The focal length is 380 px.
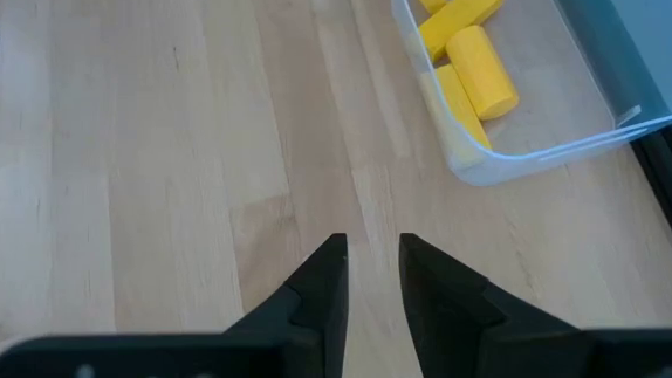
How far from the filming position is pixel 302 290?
0.069 m

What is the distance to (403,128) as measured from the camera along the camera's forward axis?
28.6 cm

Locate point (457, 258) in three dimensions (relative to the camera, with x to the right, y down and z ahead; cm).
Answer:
(8.4, 4.8, 25.7)

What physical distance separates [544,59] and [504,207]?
0.124 m

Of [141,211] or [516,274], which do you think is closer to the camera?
[516,274]

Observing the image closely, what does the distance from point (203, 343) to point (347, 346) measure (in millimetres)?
237

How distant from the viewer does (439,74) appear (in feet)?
0.879

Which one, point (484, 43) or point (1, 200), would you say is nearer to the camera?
point (484, 43)

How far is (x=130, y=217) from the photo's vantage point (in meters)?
0.293

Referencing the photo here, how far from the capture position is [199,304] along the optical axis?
0.270 metres

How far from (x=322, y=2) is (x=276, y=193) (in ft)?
0.569

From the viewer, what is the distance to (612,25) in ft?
0.862

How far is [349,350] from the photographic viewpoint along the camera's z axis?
0.251m

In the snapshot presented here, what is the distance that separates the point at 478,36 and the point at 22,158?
37.9cm

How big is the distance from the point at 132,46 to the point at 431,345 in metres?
0.364

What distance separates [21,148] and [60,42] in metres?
0.104

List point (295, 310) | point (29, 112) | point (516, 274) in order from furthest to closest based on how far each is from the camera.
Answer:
point (29, 112) → point (516, 274) → point (295, 310)

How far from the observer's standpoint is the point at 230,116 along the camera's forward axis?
1.005ft

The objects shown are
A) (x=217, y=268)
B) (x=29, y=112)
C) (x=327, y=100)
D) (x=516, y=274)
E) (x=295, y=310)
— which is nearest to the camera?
(x=295, y=310)

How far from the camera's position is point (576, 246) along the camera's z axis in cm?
24.9

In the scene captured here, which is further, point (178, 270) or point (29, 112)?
point (29, 112)

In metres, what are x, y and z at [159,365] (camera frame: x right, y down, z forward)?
(-0.016, 0.016, 0.034)

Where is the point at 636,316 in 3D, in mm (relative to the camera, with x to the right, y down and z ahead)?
(193, 82, 234)
